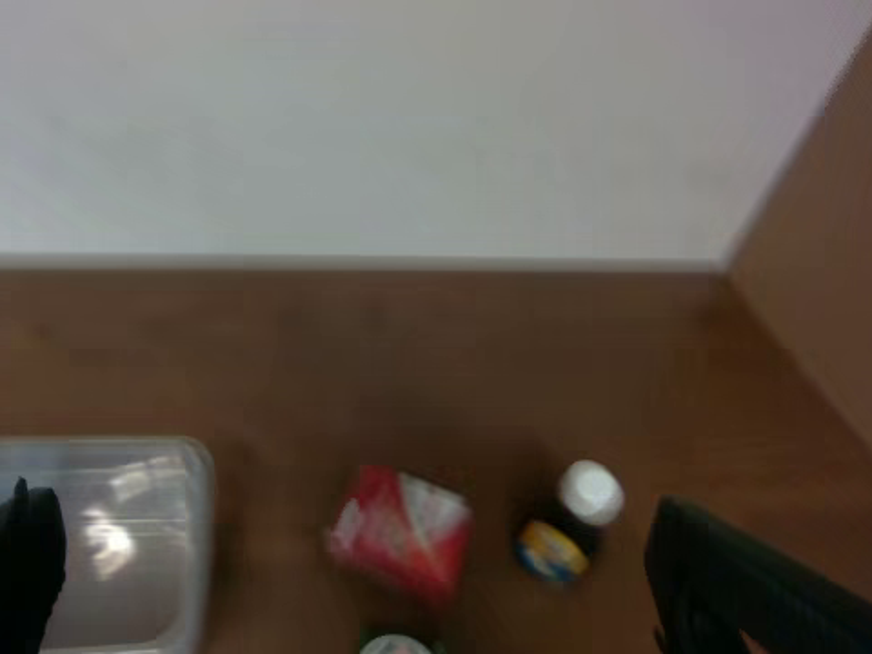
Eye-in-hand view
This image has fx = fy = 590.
- Is the container at x=131, y=484 out of reach for the gripper fingertips if they can only go 20 centimetres in a straight line?
[A] No
[B] Yes
- [B] Yes
- Does steering the gripper right carry it away from the red box at x=398, y=536?
[A] Yes
[B] No
- [B] No
- Does a 40 centimetres forward stroke of the gripper carry the fingertips past the red box at x=398, y=536?
[A] Yes
[B] No
- [A] Yes
